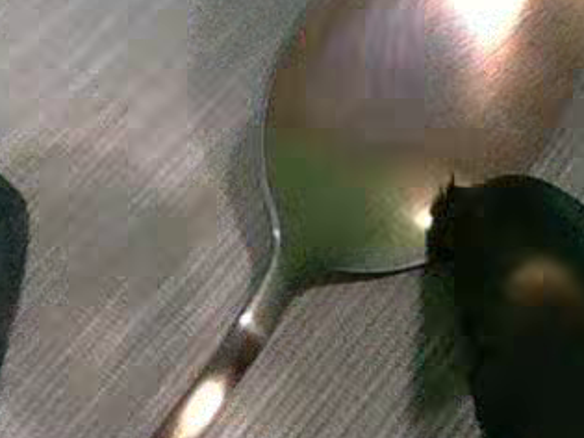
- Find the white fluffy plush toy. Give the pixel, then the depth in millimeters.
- not found
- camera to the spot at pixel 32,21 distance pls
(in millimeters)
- 114 mm
